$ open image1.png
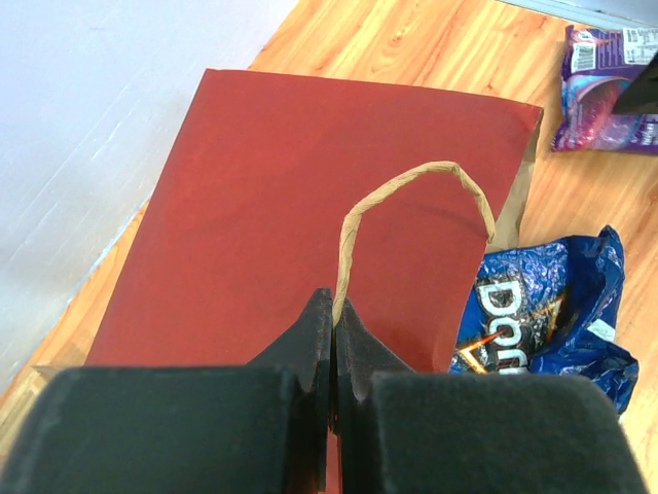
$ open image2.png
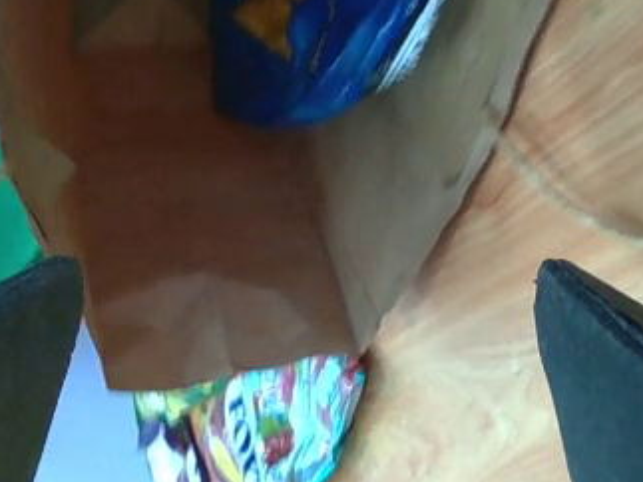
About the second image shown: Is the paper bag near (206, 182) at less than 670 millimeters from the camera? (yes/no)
yes
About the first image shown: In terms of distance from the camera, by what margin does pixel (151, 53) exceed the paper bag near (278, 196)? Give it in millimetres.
140
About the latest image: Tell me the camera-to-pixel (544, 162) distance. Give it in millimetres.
269
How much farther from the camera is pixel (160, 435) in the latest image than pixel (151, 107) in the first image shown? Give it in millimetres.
386
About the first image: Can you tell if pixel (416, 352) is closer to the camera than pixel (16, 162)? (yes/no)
yes
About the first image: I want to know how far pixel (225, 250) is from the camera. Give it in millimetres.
246
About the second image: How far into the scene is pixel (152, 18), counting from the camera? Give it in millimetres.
497
